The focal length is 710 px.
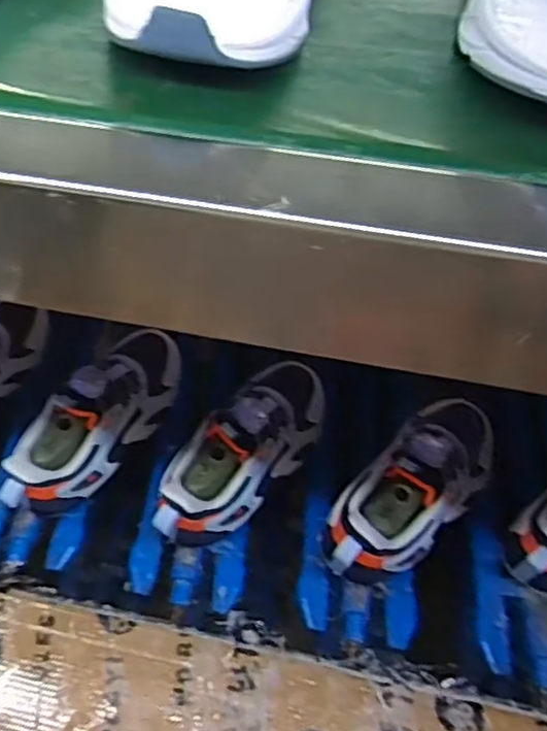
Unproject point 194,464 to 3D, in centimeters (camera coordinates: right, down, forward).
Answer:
(-6.7, 7.6, 55.4)

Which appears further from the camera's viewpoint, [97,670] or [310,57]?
[97,670]

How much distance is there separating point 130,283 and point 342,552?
34.3 cm

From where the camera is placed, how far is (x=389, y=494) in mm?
542

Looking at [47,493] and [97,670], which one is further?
[47,493]

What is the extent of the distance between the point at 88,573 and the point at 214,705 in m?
0.26

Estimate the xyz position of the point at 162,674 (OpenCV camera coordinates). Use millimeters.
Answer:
(-82, 213, 495)

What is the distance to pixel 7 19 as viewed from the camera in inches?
12.03

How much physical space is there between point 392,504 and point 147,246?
1.121 feet

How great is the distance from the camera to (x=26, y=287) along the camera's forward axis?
706 millimetres

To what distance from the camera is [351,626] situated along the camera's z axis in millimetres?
564

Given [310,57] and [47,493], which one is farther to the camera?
[47,493]

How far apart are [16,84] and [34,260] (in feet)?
1.47

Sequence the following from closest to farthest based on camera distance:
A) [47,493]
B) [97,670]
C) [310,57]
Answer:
[310,57] → [97,670] → [47,493]

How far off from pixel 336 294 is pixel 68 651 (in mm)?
410

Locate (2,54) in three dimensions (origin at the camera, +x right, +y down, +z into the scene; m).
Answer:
(-0.121, -0.139, 0.290)

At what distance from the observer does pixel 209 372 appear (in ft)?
2.45

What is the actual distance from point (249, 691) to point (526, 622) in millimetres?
212

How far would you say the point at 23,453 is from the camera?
1.757 feet

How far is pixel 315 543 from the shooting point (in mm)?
594

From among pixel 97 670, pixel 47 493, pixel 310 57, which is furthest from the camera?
pixel 47 493

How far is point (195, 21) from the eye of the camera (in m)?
0.25

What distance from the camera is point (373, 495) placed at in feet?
1.81
